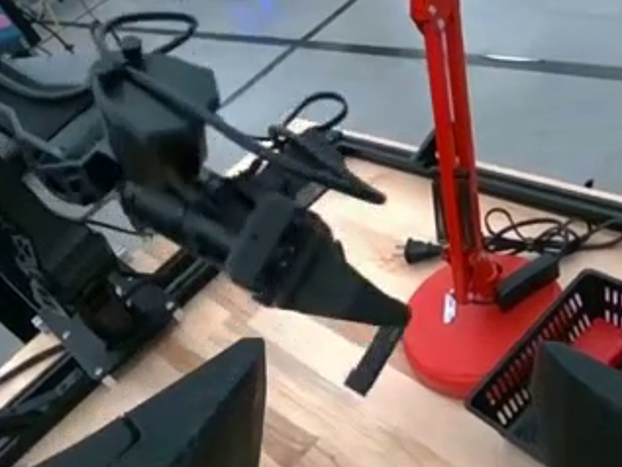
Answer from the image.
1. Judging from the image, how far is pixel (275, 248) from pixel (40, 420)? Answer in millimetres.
roughly 492 millimetres
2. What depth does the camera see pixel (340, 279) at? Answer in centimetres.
roughly 39.3 centimetres
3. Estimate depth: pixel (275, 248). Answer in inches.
roughly 13.9 inches
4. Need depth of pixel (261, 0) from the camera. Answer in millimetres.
roughly 4550 millimetres
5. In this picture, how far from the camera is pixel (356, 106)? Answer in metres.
roughly 2.853 metres
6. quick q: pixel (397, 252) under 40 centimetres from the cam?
no
